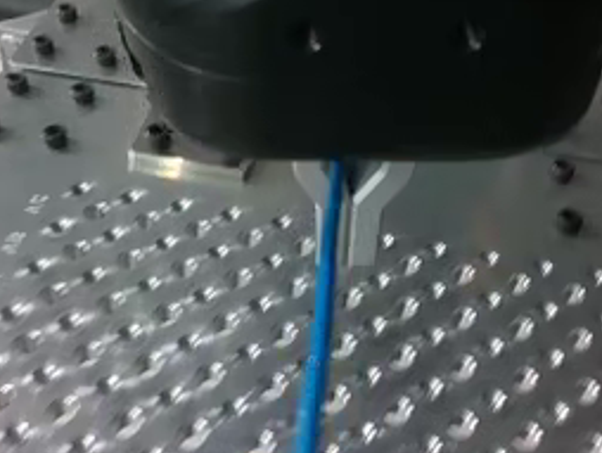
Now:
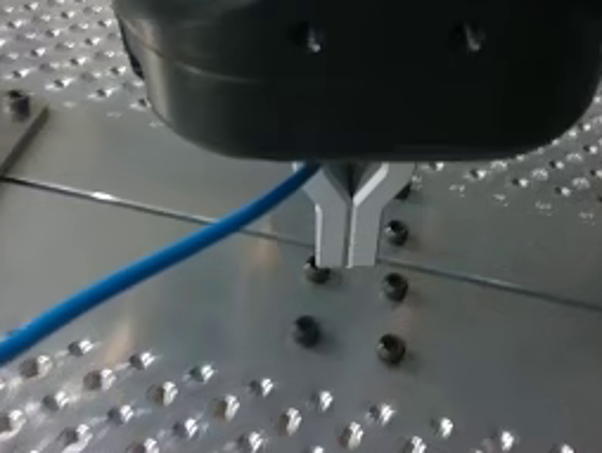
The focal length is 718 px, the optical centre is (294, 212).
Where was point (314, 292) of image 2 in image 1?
[561, 190]
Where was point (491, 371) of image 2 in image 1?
out of view
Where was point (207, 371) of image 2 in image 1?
[492, 255]
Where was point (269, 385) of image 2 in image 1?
[548, 265]
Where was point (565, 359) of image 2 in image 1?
out of view
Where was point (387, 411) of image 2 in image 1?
out of view
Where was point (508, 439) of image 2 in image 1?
out of view
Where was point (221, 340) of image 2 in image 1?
[496, 231]
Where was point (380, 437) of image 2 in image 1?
out of view
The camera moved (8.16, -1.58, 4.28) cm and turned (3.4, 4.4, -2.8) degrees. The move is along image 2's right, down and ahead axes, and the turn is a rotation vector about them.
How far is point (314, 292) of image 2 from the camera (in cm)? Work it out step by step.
Same point in image 1: (561, 190)
Lens distortion: small
With the camera's turn undone = (561, 190) rotated by (-3.4, -4.4, 2.8) degrees = (500, 244)
Shift in x = 500 - 314 = 186 px
Pixels from centre = 500 - 294 = 206 px
Depth = (focal length * move right - pixels from centre * move ahead) / shift = (718 * 8.16 - 206 * 4.28) / 186 = (5858.88 - 881.68) / 186 = 4977.2 / 186 = 26.8 cm
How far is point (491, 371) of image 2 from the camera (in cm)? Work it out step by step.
Same point in image 1: out of view, so can't triangulate
Depth by eye ~ 25.4 cm
